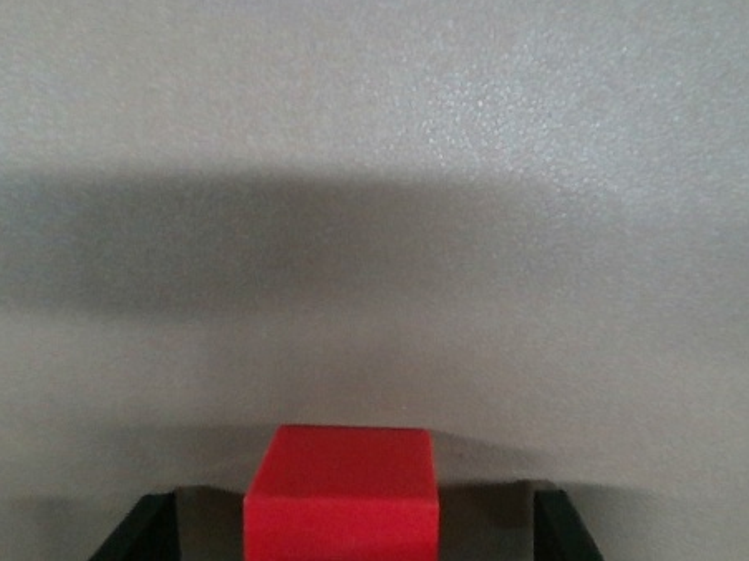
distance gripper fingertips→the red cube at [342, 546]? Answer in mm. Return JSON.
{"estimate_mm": 50}
